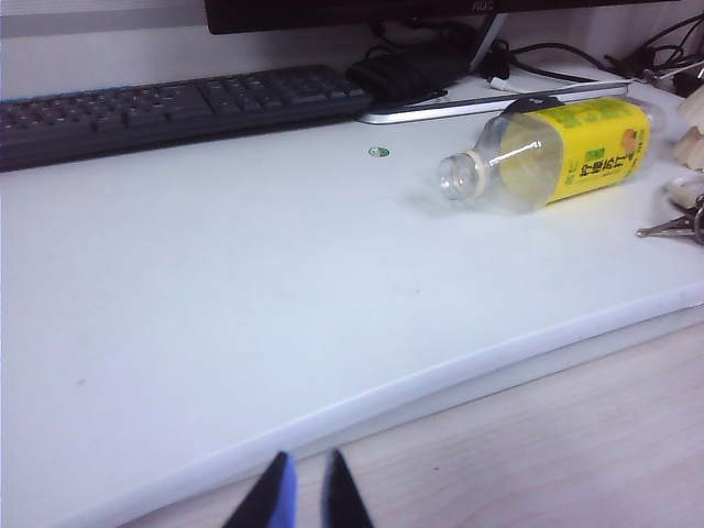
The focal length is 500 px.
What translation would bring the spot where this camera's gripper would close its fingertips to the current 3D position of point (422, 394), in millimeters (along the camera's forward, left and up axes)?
(133, -37, -21)

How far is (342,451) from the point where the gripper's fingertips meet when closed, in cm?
17.2

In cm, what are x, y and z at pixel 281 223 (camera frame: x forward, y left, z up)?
(33.4, 5.4, 2.8)

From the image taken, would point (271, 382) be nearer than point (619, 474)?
Yes

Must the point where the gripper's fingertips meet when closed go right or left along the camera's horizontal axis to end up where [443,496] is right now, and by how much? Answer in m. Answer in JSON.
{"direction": "right", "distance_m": 0.049}

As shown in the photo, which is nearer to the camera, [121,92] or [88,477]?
[88,477]

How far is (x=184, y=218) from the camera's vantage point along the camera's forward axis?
1.107 feet

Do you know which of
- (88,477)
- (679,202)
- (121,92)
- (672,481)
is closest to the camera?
(88,477)

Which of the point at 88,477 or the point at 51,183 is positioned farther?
the point at 51,183

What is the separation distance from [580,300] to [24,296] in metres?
0.30

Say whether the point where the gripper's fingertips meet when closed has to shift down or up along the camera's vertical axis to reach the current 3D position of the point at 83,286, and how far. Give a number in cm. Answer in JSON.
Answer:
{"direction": "up", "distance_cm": 2.6}

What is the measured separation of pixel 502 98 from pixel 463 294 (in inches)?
13.15

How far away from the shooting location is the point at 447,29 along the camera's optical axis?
0.60 metres

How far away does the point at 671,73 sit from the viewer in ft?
2.17

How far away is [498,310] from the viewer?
26.4 centimetres

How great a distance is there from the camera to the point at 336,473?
8.9cm

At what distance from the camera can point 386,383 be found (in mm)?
223

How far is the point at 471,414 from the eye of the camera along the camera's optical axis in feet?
0.91

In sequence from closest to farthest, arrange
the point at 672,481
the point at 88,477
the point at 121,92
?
1. the point at 88,477
2. the point at 672,481
3. the point at 121,92

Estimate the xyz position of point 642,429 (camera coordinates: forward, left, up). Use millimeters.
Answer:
(272, -153, -89)

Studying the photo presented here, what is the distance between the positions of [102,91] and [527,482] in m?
0.49

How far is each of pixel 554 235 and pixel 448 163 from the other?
0.08 meters

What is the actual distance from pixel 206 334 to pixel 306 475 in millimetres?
84

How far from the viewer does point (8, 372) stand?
0.23 metres

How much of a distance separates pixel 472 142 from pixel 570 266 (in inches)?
7.61

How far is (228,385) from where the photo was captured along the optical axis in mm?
221

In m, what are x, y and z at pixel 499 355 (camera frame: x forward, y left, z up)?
(0.243, -0.067, -0.044)
